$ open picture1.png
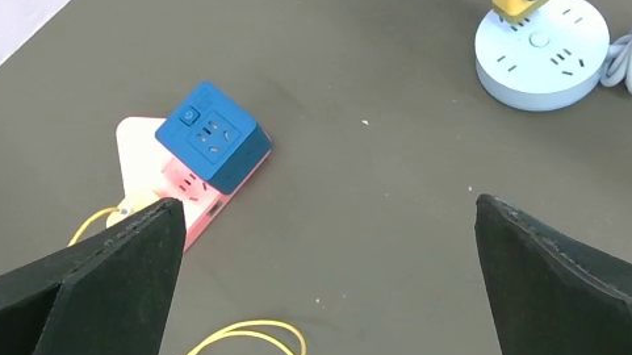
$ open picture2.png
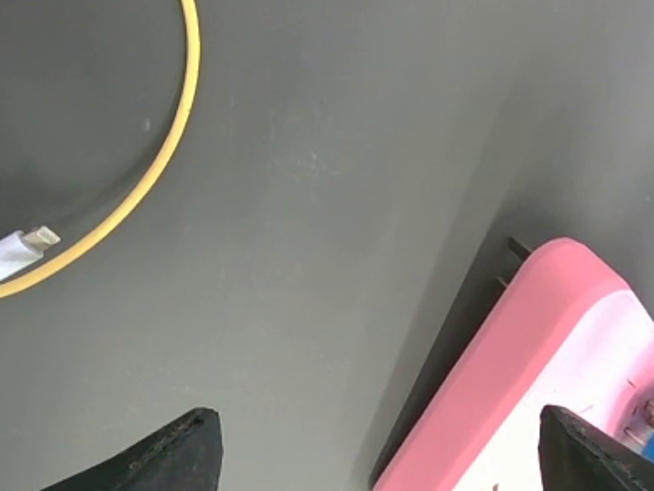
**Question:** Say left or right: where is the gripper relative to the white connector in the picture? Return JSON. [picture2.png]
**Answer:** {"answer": "right"}

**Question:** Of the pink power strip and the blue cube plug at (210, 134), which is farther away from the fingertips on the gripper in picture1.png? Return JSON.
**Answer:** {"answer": "pink power strip"}

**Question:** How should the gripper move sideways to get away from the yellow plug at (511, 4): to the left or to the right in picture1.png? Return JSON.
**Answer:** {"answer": "left"}

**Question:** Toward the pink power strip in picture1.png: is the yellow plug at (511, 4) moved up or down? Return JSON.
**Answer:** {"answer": "down"}

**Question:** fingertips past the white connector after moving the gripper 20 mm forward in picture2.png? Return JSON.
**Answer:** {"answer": false}

